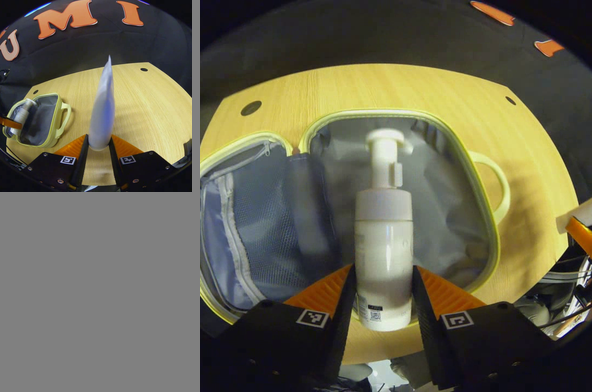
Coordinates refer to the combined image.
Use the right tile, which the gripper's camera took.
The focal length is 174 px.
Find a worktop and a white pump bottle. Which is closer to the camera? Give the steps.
Worktop: at (527, 163), depth ~ 37.1 cm
White pump bottle: at (384, 239), depth ~ 11.7 cm
Compare the depths: 11.7 < 37.1
Closer: white pump bottle
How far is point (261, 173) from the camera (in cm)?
19.6
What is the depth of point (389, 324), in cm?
11.0
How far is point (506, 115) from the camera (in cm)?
41.5
